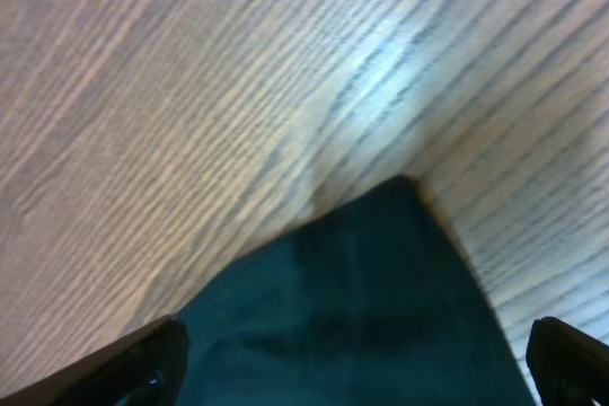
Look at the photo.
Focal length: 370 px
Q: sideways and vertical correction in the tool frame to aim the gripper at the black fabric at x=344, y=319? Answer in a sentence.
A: The alignment correction needed for the black fabric at x=344, y=319 in the gripper's frame is 0.7 centimeters to the left and 6.1 centimeters down.
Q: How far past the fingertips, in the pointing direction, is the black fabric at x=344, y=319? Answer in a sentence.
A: The gripper's remaining advance to be level with the black fabric at x=344, y=319 is 7.3 centimeters.
